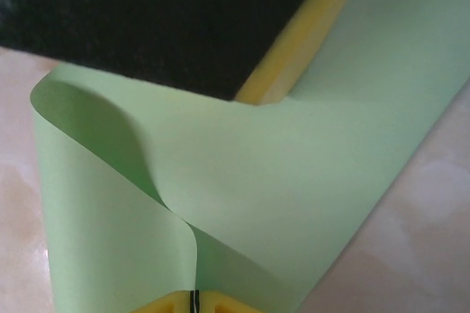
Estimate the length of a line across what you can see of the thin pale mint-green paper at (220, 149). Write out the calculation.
Actual size ≈ 10.8 cm
Edge pixels: (41, 169), (430, 127)
Size in pixels = sqrt((430 - 41)^2 + (169 - 127)^2) = 391 px
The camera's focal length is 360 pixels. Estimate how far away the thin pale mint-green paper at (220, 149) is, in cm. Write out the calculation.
Distance = focal length * actual size / size in pixels = 360 * 10.8 / 391 = 9.9 cm
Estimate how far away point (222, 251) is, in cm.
9.5
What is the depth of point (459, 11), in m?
0.085
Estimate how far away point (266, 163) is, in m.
0.094
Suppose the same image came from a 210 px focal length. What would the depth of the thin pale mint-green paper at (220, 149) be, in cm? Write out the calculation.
Distance = focal length * actual size / size in pixels = 210 * 10.8 / 391 = 5.8 cm
